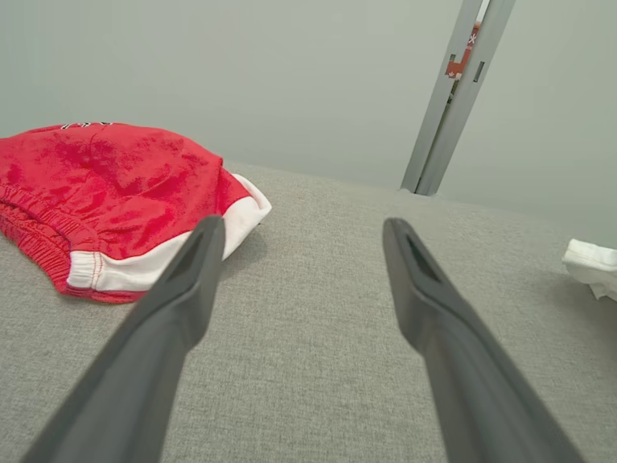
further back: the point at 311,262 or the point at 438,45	point at 438,45
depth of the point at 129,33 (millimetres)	645
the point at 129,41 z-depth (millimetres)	652
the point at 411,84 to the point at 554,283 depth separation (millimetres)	333
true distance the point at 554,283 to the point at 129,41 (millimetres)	713
